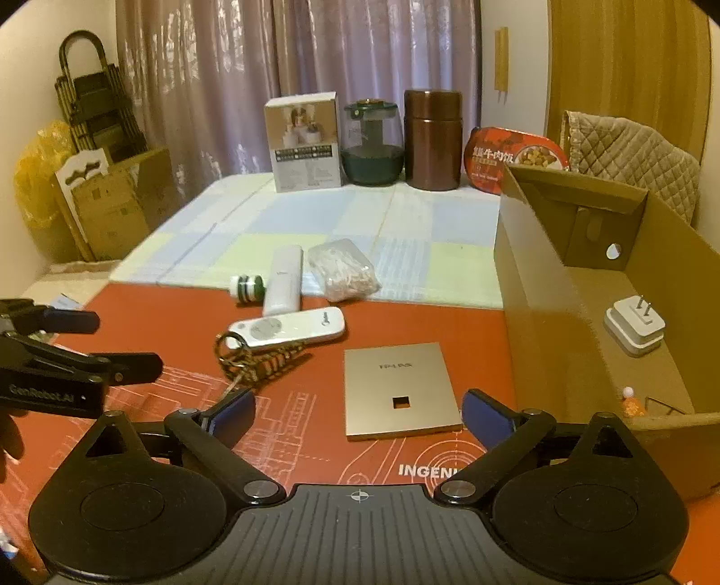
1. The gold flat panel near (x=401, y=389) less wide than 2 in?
No.
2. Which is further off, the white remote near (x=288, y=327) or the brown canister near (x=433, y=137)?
The brown canister.
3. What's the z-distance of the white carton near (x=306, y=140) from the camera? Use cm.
55.9 cm.
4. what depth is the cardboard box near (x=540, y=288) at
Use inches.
8.0 in.
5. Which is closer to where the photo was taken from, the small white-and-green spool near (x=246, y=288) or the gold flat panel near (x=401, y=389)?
The gold flat panel.
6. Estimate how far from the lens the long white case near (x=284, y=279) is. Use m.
0.374 m.
